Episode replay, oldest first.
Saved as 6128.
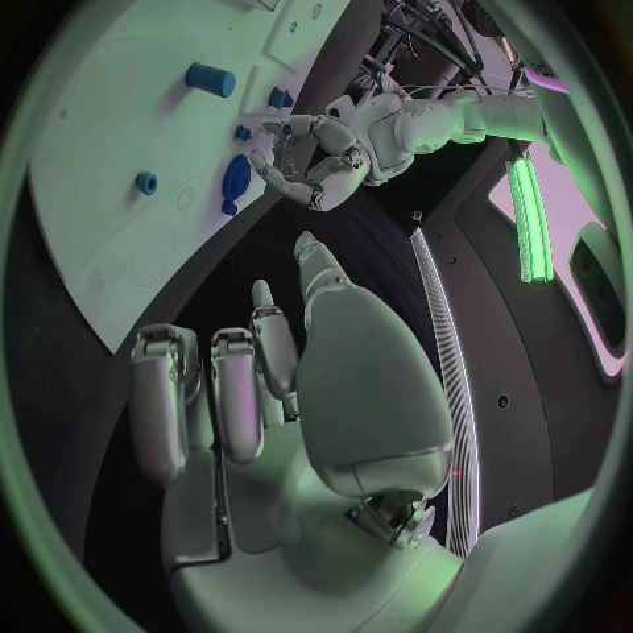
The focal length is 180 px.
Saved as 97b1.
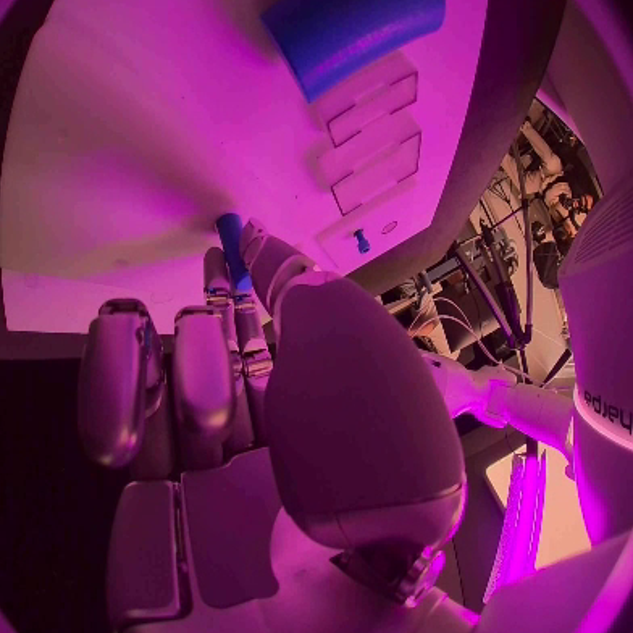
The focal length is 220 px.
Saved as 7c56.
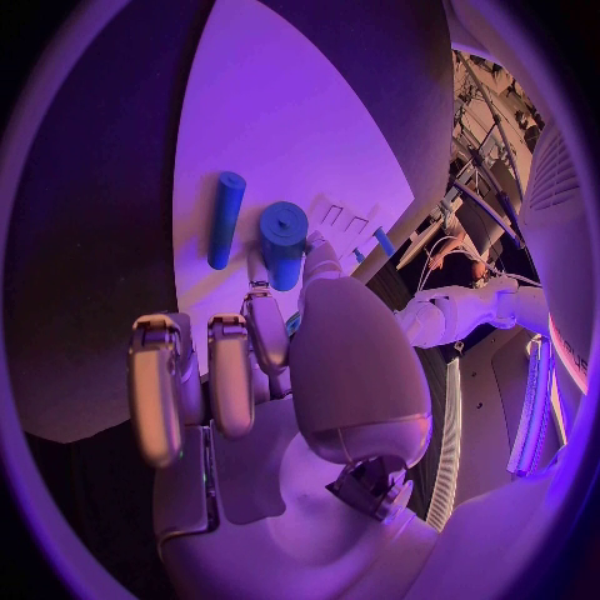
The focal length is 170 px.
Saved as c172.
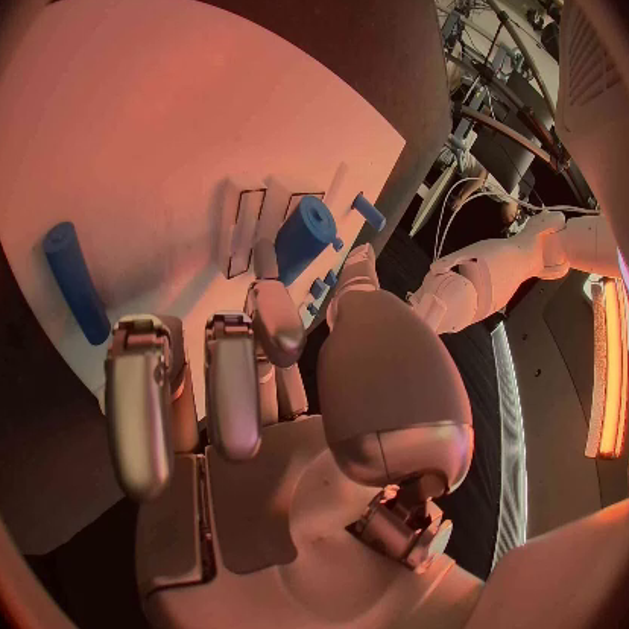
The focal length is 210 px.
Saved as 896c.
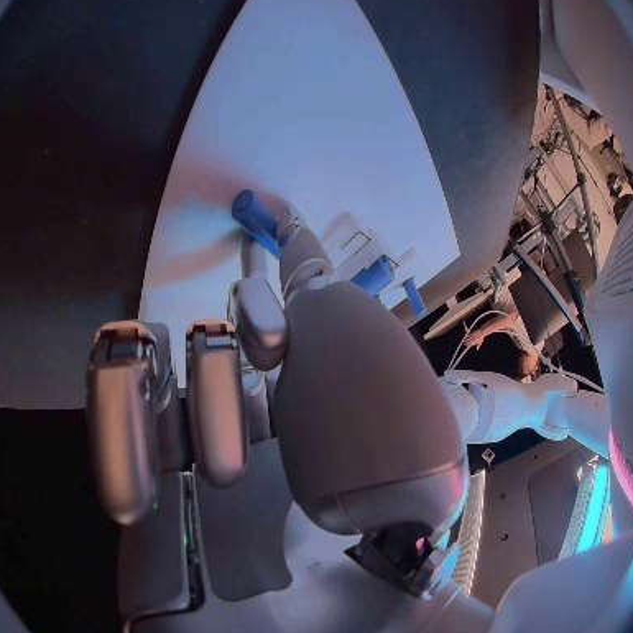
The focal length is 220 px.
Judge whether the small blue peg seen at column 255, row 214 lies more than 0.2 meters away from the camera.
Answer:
No.
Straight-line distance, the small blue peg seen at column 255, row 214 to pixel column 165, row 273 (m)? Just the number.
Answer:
0.07
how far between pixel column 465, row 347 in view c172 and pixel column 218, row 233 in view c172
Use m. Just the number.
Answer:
2.35
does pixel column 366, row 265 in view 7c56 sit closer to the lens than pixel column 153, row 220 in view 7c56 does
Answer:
No.
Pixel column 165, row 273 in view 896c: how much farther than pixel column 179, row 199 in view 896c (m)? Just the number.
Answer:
0.03
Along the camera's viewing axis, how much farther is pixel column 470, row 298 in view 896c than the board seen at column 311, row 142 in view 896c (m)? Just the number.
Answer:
1.32
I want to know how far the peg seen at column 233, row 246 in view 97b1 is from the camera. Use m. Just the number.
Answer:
0.12
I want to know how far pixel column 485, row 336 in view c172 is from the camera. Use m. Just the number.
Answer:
2.29
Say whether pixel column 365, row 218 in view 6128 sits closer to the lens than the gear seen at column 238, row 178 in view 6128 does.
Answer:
No.
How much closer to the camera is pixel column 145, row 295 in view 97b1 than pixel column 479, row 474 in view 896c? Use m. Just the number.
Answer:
2.11
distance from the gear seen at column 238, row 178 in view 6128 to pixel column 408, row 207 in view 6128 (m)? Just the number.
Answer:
3.16
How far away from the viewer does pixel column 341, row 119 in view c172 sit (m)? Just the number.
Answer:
0.13
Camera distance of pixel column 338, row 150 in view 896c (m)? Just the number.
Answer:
0.10
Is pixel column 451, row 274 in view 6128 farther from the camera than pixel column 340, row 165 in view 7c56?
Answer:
Yes.
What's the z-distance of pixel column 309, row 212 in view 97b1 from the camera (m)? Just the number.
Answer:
0.17
